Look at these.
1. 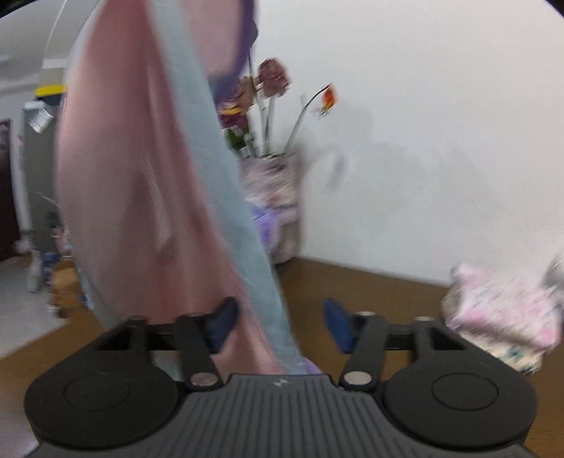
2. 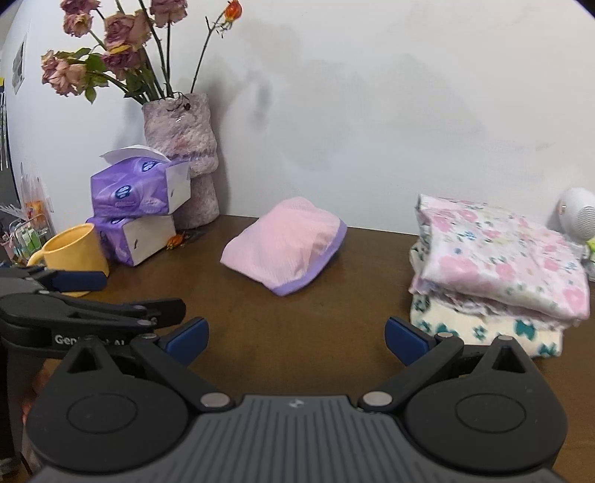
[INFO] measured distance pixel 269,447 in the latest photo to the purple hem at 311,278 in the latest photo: 265 mm.
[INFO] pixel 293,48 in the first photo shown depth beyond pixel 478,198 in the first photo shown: 114 mm.
